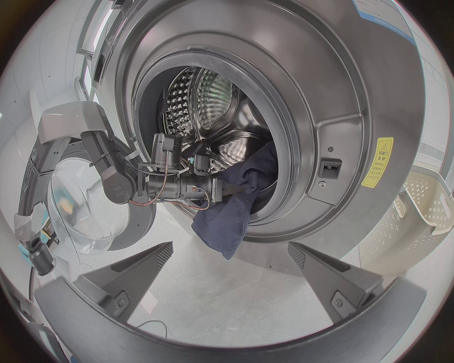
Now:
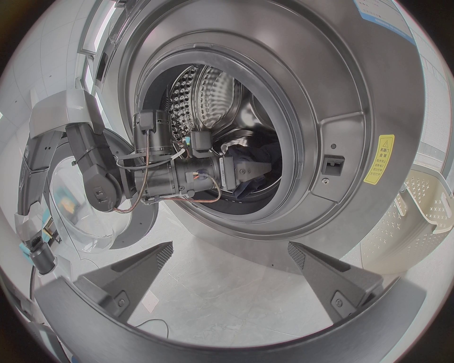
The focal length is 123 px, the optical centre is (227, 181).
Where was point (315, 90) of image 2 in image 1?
[312, 92]
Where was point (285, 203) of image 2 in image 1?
[282, 205]
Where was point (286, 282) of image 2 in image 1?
[284, 283]
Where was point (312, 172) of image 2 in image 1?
[308, 175]
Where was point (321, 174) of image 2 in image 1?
[318, 177]
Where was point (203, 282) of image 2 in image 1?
[201, 283]
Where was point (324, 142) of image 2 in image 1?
[321, 145]
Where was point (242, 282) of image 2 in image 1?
[240, 283]
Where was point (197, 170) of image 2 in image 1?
moved
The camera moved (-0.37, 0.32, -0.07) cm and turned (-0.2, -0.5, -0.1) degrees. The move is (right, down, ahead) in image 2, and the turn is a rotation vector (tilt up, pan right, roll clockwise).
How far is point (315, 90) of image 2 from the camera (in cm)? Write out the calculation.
Match in image 1: (312, 92)
Lens distortion: too large to triangulate
Depth: about 7.3 cm
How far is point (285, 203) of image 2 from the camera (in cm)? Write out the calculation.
Match in image 1: (282, 205)
Lens distortion: small
Without the rotation = (282, 205) rotated by (0.2, 0.5, 0.1) degrees = (283, 205)
Disparity in x = 283 - 285 = -2 px, too small to triangulate
Depth: about 16.7 cm
